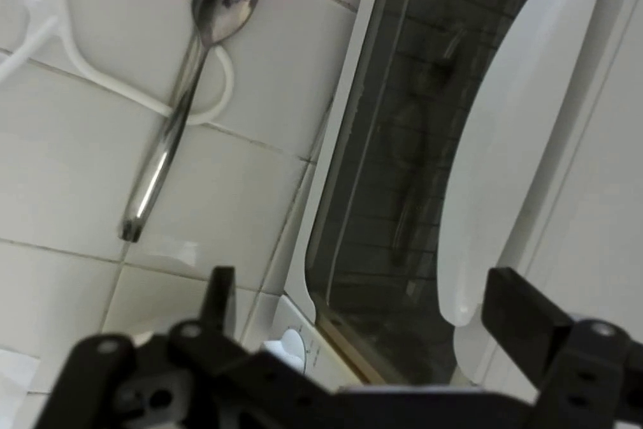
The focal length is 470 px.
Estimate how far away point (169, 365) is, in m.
0.112
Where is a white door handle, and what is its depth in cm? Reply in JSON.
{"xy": [520, 96], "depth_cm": 15.8}
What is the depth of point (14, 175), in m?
0.289
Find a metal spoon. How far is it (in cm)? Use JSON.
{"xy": [211, 24], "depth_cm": 28.5}
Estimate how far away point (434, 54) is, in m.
0.303
